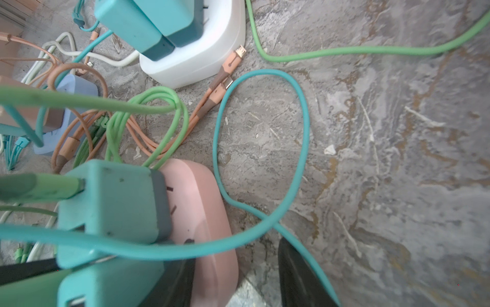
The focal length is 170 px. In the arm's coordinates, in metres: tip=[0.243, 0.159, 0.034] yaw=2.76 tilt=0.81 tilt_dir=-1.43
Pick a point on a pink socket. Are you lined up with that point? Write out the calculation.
Pink socket: pixel (201, 202)
Going straight down, the gripper lands at: (231, 248)
Gap right in the image: about -0.016 m
Gap up in the image: about 0.023 m
Image right, in the arm's axes = (cos(yaw), sin(yaw)) = (cos(2.76), sin(2.76)) = (-0.928, 0.372)
Image up, in the arm's axes = (-sin(yaw), cos(yaw)) = (-0.372, -0.928)
Move = gap right * image right + gap up * image up = -0.016 * (-0.928, 0.372) + 0.023 * (-0.372, -0.928) = (0.006, -0.027) m
New position = tip + move = (0.243, 0.159) + (0.006, -0.027) = (0.249, 0.132) m
Distance to move = sqrt(0.006^2 + (-0.027)^2) = 0.028 m
Lined up (within 0.02 m)? 0.028 >= 0.02, so no
